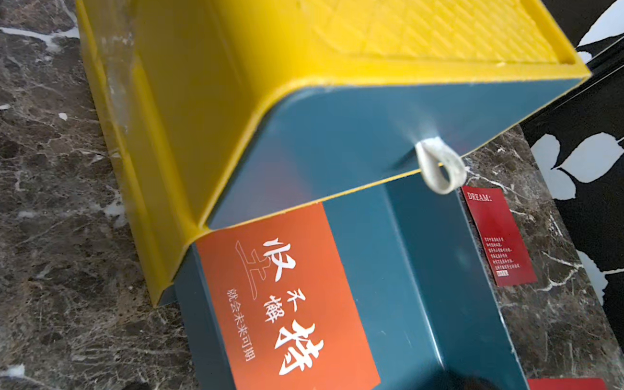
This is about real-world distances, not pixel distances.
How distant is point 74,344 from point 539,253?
1.970 ft

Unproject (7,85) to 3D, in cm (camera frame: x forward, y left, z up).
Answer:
(24.5, 23.5, 7.9)

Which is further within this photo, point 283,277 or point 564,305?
point 564,305

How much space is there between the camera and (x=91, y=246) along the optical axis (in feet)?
0.743

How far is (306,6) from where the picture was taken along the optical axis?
7.4 cm

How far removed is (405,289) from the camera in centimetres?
24.9

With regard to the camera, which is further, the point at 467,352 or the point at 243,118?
the point at 467,352

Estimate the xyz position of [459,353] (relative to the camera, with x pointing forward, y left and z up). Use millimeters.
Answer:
(234, -107, -109)

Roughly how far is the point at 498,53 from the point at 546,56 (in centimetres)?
4.0

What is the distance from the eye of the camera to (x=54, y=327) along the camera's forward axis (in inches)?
7.77

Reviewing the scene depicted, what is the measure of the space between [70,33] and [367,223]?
0.305 metres

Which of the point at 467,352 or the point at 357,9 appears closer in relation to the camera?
the point at 357,9

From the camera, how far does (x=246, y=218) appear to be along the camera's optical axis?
0.129 m

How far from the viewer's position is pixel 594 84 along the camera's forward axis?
644mm

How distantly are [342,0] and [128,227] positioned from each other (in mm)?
230

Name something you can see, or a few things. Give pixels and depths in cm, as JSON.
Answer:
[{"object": "big-lettered orange postcard", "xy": [284, 311], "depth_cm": 19.1}]

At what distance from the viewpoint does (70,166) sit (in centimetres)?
24.2

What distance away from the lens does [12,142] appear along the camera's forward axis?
0.230 m
